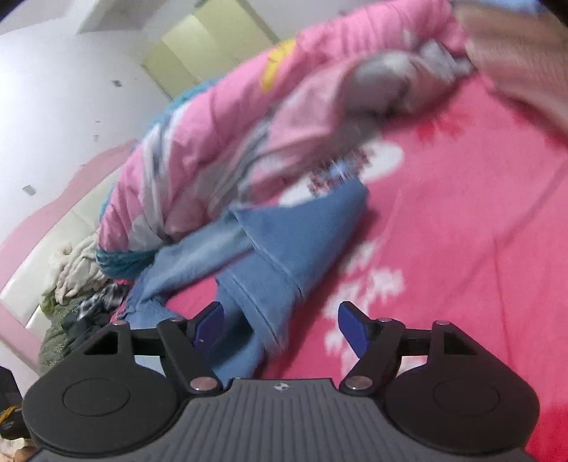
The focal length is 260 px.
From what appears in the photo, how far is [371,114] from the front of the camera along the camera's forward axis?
1.473ft

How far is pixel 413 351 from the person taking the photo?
80 millimetres

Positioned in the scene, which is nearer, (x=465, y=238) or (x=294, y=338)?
(x=465, y=238)

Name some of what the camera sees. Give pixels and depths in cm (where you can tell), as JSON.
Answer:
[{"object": "jeans", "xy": [284, 256], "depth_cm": 24.3}, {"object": "duvet", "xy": [231, 135], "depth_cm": 53.0}, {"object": "white headboard", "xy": [53, 249]}]

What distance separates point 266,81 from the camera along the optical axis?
0.470m

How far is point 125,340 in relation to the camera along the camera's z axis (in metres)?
0.071

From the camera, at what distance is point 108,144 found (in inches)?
54.56

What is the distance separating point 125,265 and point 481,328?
782 millimetres

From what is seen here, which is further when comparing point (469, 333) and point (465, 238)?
point (465, 238)

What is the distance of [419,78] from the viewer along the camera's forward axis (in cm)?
32.9

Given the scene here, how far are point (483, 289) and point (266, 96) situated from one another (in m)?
0.506

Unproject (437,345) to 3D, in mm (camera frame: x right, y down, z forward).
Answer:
(51, 34, 71)

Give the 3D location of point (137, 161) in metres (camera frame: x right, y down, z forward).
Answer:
(-0.345, -0.194, 0.542)

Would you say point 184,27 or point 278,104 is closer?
point 278,104

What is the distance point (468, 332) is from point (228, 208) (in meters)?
0.551

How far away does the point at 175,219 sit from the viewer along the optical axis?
60.6cm

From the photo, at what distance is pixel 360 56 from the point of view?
0.359m

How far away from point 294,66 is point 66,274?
104.2 centimetres
